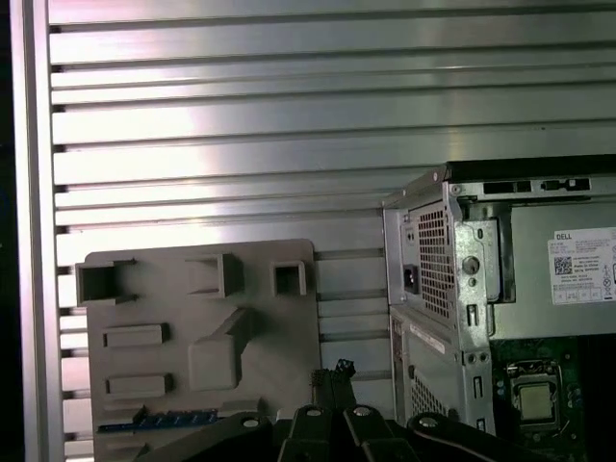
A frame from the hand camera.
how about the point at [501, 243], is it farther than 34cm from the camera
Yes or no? No
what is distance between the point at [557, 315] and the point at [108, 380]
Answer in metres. 0.363m
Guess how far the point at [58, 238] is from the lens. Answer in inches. 14.4in
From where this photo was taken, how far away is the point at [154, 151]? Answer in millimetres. 371mm
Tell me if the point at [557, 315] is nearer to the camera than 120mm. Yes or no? No
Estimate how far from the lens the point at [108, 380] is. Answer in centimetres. 34.7cm
